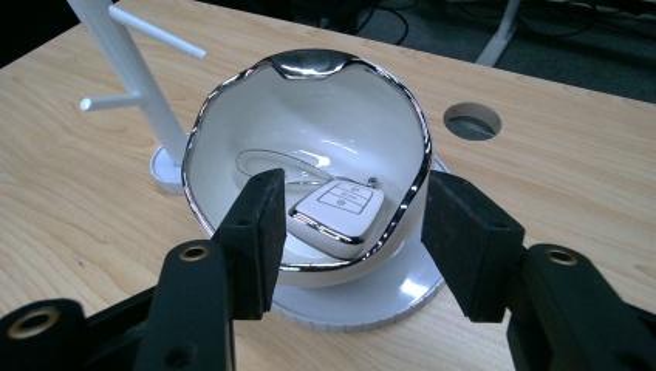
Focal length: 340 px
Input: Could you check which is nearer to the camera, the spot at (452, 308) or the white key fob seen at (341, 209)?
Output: The white key fob seen at (341, 209).
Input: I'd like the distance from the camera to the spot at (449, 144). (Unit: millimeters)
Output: 287 millimeters.
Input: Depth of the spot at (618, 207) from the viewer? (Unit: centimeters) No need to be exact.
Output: 24 centimeters.
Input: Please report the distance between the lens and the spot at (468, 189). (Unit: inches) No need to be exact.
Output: 3 inches.
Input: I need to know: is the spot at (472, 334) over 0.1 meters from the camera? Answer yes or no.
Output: Yes.
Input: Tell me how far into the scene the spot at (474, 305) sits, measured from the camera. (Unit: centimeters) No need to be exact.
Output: 8 centimeters.
